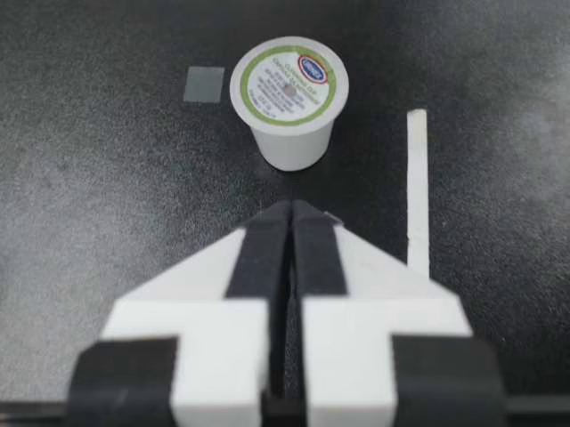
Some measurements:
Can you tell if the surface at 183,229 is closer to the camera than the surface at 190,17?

yep

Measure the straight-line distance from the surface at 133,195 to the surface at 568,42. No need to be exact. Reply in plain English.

My estimate is 23 centimetres.

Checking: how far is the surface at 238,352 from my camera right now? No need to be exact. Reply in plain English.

It's roughly 6 centimetres from the lens.

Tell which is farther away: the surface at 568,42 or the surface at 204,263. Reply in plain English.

The surface at 568,42.

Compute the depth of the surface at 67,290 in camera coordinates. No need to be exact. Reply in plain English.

25 centimetres.

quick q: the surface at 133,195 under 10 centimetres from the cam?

nope

